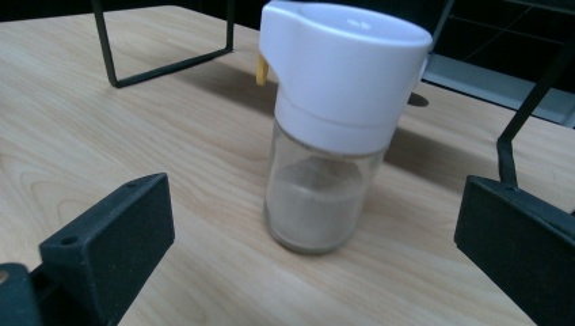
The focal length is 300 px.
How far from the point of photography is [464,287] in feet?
0.41

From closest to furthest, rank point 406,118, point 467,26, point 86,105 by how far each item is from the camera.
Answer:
point 86,105, point 406,118, point 467,26

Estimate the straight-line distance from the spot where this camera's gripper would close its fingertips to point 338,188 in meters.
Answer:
0.01

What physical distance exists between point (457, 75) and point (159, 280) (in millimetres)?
1251

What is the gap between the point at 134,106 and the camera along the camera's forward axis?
7.97 inches

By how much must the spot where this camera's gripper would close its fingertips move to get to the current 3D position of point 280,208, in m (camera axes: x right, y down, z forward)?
(-0.012, 0.011, 0.003)

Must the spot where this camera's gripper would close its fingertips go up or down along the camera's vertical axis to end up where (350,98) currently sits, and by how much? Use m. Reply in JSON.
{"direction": "up", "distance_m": 0.024}

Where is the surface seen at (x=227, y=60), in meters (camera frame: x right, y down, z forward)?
(-0.060, -0.103, 0.296)

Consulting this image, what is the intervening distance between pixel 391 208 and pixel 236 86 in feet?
0.54

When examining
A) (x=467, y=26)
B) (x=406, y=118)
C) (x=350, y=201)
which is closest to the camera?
(x=350, y=201)

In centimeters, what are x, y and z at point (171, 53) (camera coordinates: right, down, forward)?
(-11.4, -10.7, 28.9)

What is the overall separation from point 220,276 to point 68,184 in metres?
0.09

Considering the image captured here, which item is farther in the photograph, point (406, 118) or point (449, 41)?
point (449, 41)

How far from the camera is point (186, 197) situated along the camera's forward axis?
144 mm

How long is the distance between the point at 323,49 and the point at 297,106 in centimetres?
1.9

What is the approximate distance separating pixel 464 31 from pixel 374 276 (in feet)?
4.29

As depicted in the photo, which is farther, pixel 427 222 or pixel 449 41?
pixel 449 41

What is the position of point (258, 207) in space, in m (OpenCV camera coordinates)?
(-0.014, 0.022, 0.145)

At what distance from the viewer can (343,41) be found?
0.244 ft

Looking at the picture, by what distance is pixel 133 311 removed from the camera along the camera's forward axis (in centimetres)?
9.9

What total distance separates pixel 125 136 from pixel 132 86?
0.07 m

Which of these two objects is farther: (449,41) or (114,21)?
(449,41)

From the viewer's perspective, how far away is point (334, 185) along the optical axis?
9.9 cm

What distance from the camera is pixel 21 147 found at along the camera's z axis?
0.508 feet

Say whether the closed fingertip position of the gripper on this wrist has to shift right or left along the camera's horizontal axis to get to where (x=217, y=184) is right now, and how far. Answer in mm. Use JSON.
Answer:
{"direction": "left", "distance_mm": 45}

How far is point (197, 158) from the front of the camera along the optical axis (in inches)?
6.62

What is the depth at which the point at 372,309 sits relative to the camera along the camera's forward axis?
111mm
